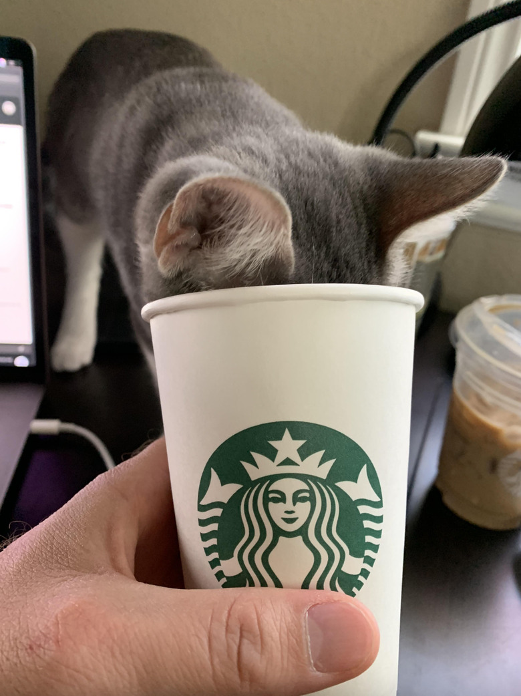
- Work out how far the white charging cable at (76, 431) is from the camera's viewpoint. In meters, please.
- approximately 0.439 meters
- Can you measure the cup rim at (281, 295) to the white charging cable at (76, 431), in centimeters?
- approximately 25.7 centimeters
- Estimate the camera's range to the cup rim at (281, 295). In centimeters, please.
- approximately 22.4 centimeters
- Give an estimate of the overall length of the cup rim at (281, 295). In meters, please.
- approximately 0.090 meters
